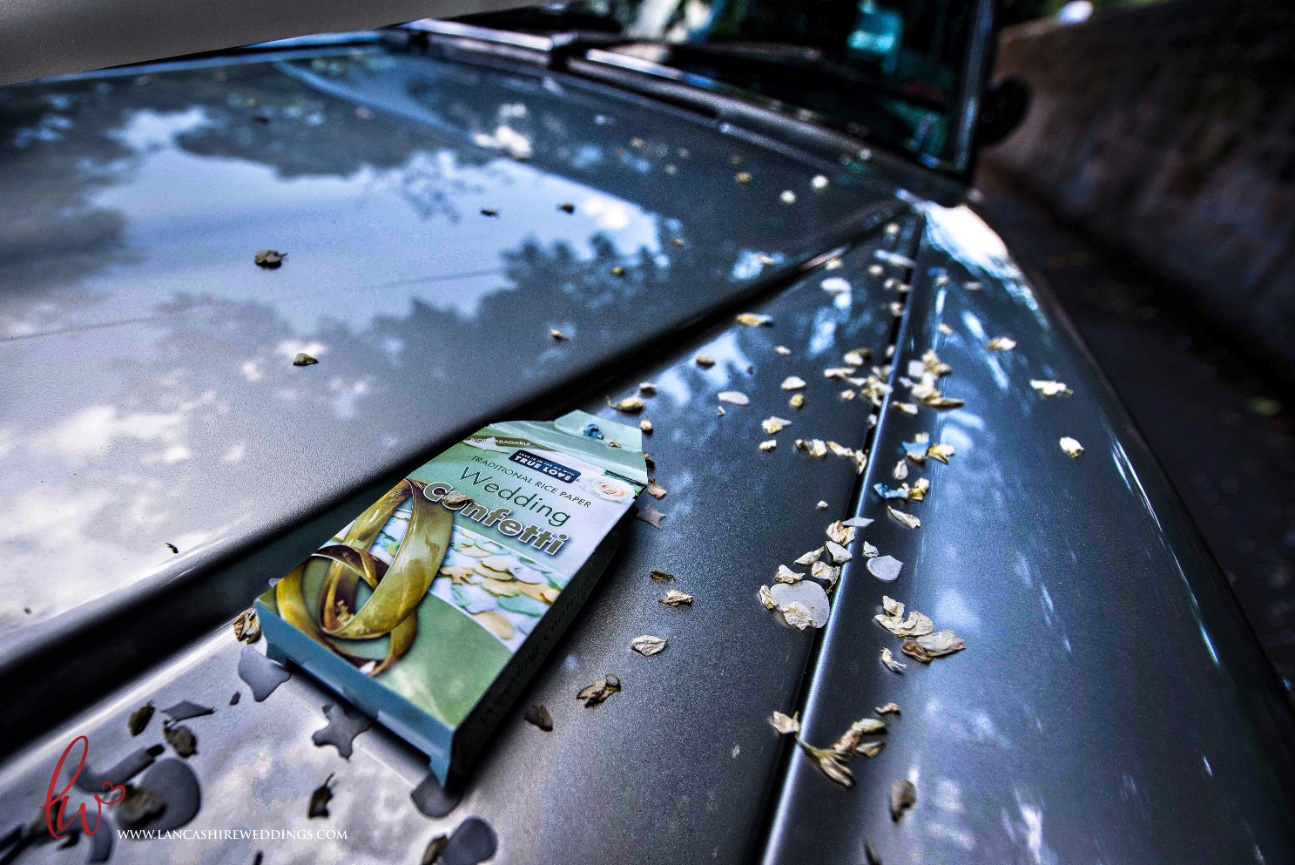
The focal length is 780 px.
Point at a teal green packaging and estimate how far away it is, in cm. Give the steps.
Position in the image: (459, 579)
Endpoints: (334, 688), (637, 431)
Apparent size = √((637 − 334)² + (688 − 431)²) = 397 px
Actual size ≈ 9.5 cm
Distance from the camera = focal length × actual size ÷ apparent size = 780 × 9.5 ÷ 397 = 18.7 cm
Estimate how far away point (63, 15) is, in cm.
21.4
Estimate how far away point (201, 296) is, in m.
0.261
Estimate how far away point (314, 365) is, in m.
0.244
